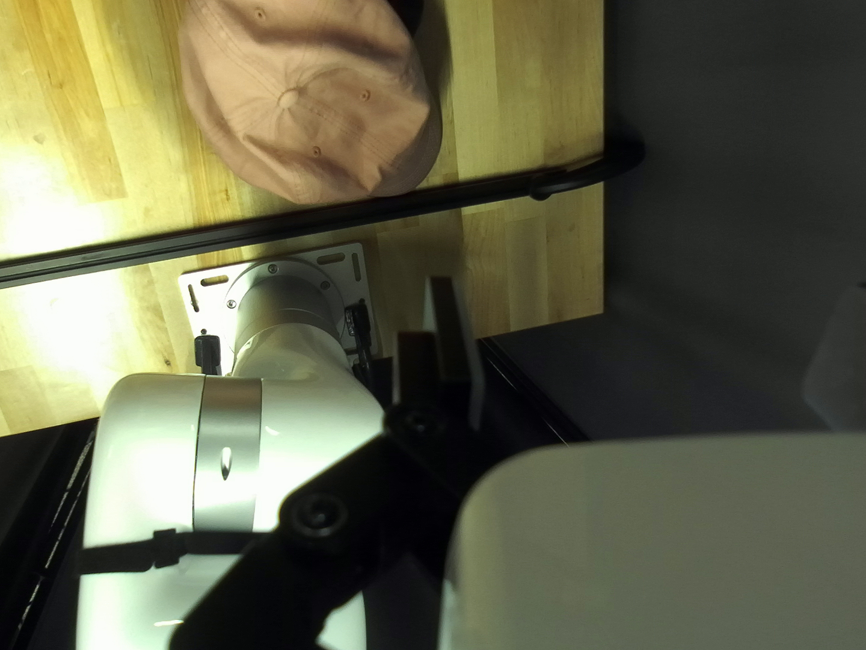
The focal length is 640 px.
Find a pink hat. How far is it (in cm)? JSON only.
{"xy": [302, 80], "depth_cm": 44.3}
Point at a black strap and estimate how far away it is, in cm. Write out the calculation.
Location: (118, 558)
Edge pixels: (79, 564), (252, 532)
Apparent size = √((252 - 79)² + (564 - 532)²) = 176 px
Actual size ≈ 9.7 cm
Depth = focal length × actual size / apparent size = 640 × 9.7 / 176 = 35.3 cm
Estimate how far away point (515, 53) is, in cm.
61.8
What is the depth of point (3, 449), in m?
1.317
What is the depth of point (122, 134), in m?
0.587
